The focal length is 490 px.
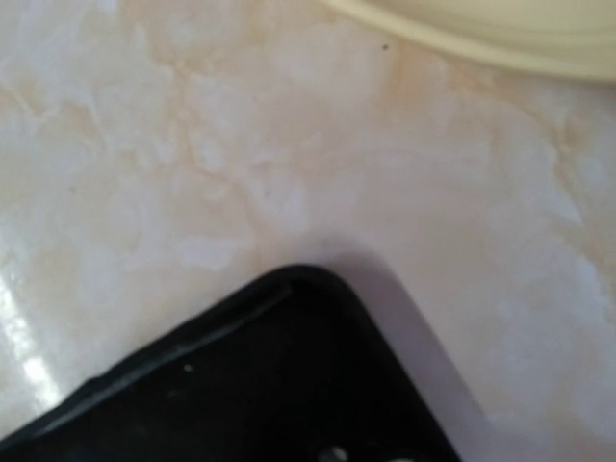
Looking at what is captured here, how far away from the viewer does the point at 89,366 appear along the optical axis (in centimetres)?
11.5

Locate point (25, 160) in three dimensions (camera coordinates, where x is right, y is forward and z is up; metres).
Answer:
(-0.075, 0.121, 0.019)

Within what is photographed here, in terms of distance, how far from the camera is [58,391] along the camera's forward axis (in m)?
0.115

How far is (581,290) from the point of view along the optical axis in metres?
0.107

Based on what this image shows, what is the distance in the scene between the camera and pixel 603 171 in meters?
0.108

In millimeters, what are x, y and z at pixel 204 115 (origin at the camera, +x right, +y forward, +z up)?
(-24, 117, 28)

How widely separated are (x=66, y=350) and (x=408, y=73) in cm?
11.0

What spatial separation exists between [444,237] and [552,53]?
49 mm

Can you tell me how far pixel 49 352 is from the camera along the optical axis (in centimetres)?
11.6

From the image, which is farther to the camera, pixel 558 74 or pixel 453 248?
pixel 453 248

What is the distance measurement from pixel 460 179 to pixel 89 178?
0.300 ft

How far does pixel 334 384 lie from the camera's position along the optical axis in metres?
0.107

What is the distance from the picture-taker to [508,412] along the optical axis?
0.349ft

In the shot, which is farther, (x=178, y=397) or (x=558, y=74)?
(x=178, y=397)

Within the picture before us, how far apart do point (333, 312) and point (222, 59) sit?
67 millimetres

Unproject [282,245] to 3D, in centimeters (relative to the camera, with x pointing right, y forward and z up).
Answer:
(-0.5, 11.3, -0.3)

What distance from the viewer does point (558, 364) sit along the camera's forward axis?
0.106 m

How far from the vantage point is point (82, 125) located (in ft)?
0.393

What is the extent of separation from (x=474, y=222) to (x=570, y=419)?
0.053m

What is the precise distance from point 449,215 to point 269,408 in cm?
6.0
